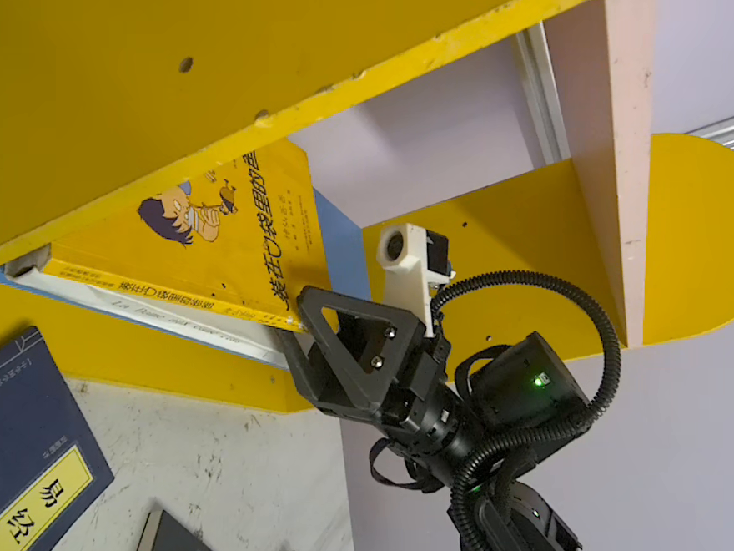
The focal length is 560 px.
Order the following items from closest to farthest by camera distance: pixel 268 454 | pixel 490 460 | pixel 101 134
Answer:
1. pixel 101 134
2. pixel 490 460
3. pixel 268 454

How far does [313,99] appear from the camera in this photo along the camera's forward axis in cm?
17.0

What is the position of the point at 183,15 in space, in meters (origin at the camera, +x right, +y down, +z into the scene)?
(-0.070, -0.092, 0.205)

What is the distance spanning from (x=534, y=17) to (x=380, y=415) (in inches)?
10.31

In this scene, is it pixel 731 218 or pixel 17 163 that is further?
pixel 731 218

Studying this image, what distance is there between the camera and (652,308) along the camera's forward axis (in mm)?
584

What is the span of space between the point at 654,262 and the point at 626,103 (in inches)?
17.18

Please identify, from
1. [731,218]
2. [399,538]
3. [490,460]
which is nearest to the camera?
[490,460]

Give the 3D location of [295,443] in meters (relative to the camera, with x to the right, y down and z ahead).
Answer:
(-0.098, 0.205, 0.732)

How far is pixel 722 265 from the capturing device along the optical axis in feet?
1.879

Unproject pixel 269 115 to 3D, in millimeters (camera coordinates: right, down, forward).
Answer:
(-32, -47, 175)

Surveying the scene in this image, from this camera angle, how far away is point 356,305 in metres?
0.368

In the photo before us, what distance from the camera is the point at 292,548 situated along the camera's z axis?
669 mm

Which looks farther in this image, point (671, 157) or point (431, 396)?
point (671, 157)

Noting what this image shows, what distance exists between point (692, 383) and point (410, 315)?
1.823 ft

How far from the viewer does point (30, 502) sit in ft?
1.169

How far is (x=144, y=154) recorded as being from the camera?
19.4 centimetres

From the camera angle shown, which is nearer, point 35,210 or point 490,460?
point 35,210

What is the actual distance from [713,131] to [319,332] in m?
0.702

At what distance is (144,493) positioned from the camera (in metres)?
0.471

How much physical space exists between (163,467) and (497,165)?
0.577 m

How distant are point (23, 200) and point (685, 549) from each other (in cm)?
80.2

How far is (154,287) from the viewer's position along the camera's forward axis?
10.58 inches
